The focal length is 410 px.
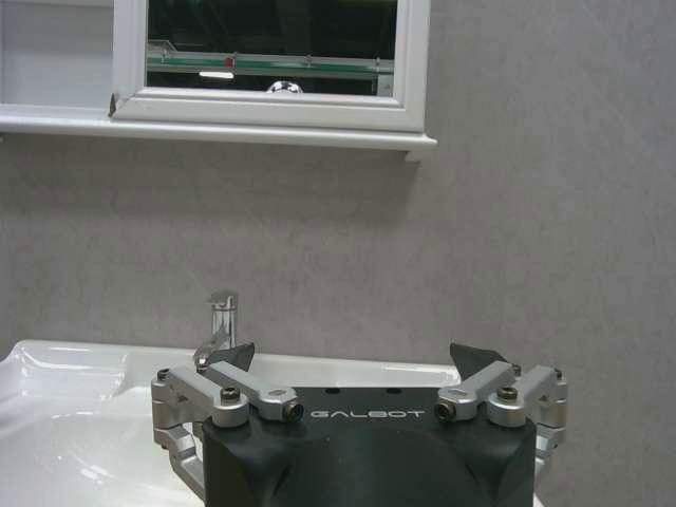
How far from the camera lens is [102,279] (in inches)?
29.74

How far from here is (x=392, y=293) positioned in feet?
2.439

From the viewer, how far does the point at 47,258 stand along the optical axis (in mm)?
757

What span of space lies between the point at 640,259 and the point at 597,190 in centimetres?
14.6

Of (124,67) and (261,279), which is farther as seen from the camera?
(261,279)

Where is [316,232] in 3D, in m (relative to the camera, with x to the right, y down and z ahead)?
(-0.030, -0.043, 0.740)

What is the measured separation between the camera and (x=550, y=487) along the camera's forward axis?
0.758 m

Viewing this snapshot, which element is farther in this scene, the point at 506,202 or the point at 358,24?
the point at 506,202

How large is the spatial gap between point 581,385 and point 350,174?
56.7cm

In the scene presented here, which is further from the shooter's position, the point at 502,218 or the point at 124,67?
the point at 502,218

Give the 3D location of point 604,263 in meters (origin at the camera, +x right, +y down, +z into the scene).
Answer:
(0.485, 0.012, 0.730)

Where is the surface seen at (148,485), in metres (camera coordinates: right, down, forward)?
(-0.279, 0.346, 0.619)

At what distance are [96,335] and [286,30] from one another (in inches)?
24.95

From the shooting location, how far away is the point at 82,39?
0.734 metres

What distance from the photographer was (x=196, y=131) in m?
0.619

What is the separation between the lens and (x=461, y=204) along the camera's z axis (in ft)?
2.398

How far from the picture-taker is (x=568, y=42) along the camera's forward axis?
708 millimetres

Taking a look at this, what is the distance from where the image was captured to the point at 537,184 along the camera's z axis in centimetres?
72.5

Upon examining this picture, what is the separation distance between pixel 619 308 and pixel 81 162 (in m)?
1.006

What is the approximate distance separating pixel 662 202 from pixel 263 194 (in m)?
0.706

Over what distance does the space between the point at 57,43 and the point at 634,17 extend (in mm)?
1012
